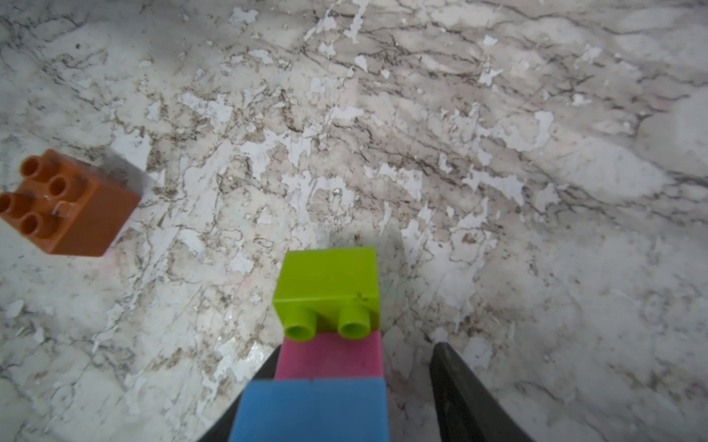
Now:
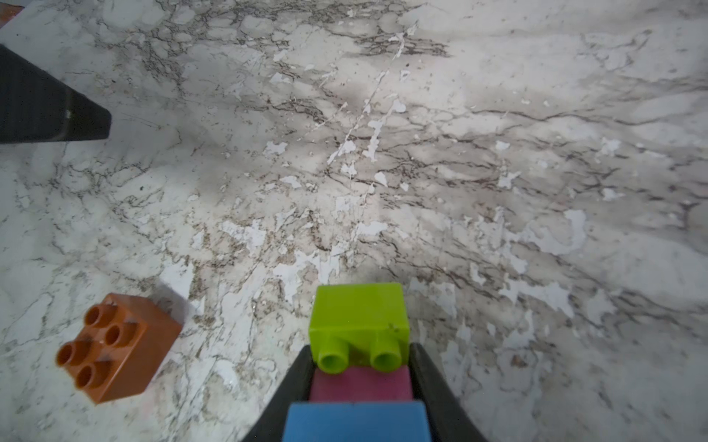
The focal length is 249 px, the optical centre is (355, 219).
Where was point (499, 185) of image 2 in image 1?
[480, 81]
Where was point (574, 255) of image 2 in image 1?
[535, 153]
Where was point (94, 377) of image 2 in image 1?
[41, 227]
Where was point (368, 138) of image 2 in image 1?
[352, 16]
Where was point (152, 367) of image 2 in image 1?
[110, 233]
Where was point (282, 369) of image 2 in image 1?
[249, 238]
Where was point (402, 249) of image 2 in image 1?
[376, 136]
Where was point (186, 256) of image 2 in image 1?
[140, 127]
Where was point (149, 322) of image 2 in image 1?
[101, 183]
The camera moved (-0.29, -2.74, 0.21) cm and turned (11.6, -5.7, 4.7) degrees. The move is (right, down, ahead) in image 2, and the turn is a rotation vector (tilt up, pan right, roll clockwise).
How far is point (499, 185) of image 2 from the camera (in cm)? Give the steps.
Match in image 1: (480, 81)
Lens distortion: small, but non-square pixels can throw off triangulation
Depth by eye ≈ 12.4 cm
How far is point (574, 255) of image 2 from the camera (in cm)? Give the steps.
Match in image 1: (535, 153)
Lens distortion: small
With the camera's turn undone = (535, 153) rotated by (-11.6, 5.7, -4.7) degrees = (563, 186)
Shift in y = 186 - 255 = -69 px
Pixels from centre = 186 - 219 = -33 px
Depth = (focal length × move down - pixels from centre × move ahead) / shift = (249 × (-2.74) - (-33) × 0.21) / (-69) = (-682.26 - (-6.93)) / (-69) = -675.33 / (-69) = 9.8 cm
